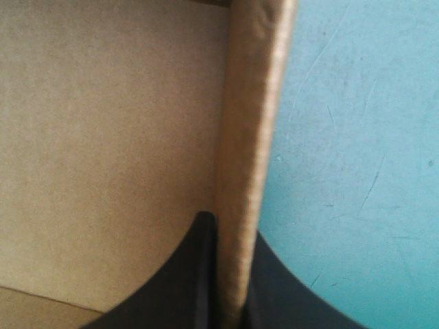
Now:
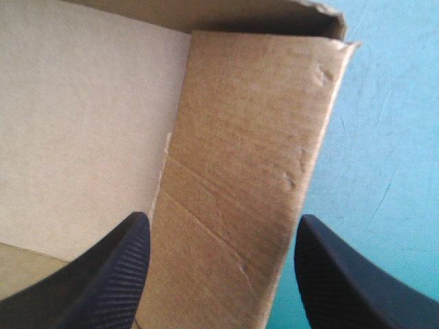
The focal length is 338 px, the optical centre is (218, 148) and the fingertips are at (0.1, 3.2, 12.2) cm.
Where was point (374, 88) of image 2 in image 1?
[359, 79]
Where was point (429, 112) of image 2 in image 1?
[413, 101]
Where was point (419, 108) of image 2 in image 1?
[403, 98]
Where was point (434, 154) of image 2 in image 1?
[421, 142]
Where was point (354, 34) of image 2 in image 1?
[338, 30]
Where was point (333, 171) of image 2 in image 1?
[322, 159]
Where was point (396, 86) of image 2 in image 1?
[380, 77]
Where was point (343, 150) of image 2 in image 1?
[331, 139]
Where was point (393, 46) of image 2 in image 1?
[376, 41]
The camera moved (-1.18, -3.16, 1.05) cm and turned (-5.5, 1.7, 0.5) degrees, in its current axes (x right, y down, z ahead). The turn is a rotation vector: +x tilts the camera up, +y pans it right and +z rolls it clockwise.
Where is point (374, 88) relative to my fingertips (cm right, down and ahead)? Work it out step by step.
Same point in image 1: (359, 79)
Lens distortion: small
With the camera's turn undone = (359, 79) rotated by (5.5, -1.7, -0.5) degrees = (350, 44)
Shift in y = 44 - 88 = -44 px
Pixels from centre = 44 - 148 = -104 px
Depth = (focal length * move down - pixels from centre * move ahead) / shift = (338 * (-3.16) - (-104) * 1.05) / (-44) = (-1068.08 - (-109.2)) / (-44) = -958.88 / (-44) = 21.8 cm
Right of the camera = (x - centre x) * depth / focal length = (374 - 218) * 21.8 / 338 = 10.1 cm
Down from the camera = (y - centre y) * depth / focal length = (88 - 148) * 21.8 / 338 = -3.9 cm
Offset = (right, down, depth) - fingertips = (10.1, -3.9, 21.8) - (0.1, 3.2, 12.2) = (10.0, -7.1, 9.6) cm
Between the fingers? no
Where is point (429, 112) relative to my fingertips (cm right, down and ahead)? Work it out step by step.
Same point in image 1: (413, 101)
Lens distortion: small
With the camera's turn undone = (413, 101) rotated by (5.5, -1.7, -0.5) degrees = (403, 67)
Shift in y = 67 - 112 = -45 px
Pixels from centre = 67 - 148 = -81 px
Depth = (focal length * move down - pixels from centre * move ahead) / shift = (338 * (-3.16) - (-81) * 1.05) / (-45) = (-1068.08 - (-85.05)) / (-45) = -983.03 / (-45) = 21.8 cm
Right of the camera: about 13.4 cm
Down from the camera: about -2.3 cm
Offset = (right, down, depth) - fingertips = (13.4, -2.3, 21.8) - (0.1, 3.2, 12.2) = (13.3, -5.5, 9.6) cm
Between the fingers? no
